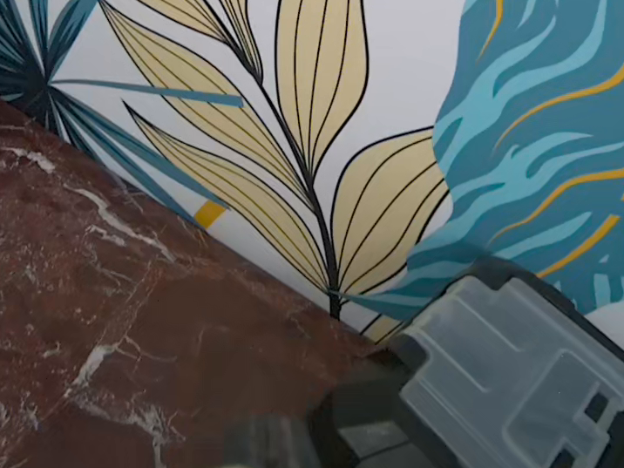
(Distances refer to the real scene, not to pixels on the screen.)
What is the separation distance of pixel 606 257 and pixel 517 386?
175mm

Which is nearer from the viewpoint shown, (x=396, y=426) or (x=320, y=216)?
(x=396, y=426)

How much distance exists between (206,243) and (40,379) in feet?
0.615

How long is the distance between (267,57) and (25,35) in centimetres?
26.6

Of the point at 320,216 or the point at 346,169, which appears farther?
the point at 320,216

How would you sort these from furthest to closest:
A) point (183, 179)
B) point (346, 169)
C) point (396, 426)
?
point (183, 179) > point (346, 169) > point (396, 426)

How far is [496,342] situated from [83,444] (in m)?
0.281

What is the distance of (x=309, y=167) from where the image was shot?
505mm

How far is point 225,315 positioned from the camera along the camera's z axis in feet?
1.739

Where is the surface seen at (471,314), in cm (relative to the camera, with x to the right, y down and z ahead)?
(8.8, 3.8, 35.6)

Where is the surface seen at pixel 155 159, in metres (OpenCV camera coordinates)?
(-0.156, -0.071, 0.565)

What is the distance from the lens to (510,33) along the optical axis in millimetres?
390

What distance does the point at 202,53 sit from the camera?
1.575 ft

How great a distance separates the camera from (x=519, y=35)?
0.388 metres

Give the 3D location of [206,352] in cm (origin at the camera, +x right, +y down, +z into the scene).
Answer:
(-8.9, 8.6, 50.1)

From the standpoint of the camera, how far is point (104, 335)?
0.479 meters

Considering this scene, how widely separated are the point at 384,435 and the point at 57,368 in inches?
10.59

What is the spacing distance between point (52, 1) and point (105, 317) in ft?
0.900

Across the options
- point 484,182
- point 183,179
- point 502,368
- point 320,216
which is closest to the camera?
point 502,368

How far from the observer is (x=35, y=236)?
20.10 inches

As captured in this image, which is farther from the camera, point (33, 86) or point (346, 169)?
point (33, 86)

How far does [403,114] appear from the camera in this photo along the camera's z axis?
1.472ft

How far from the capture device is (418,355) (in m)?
0.326
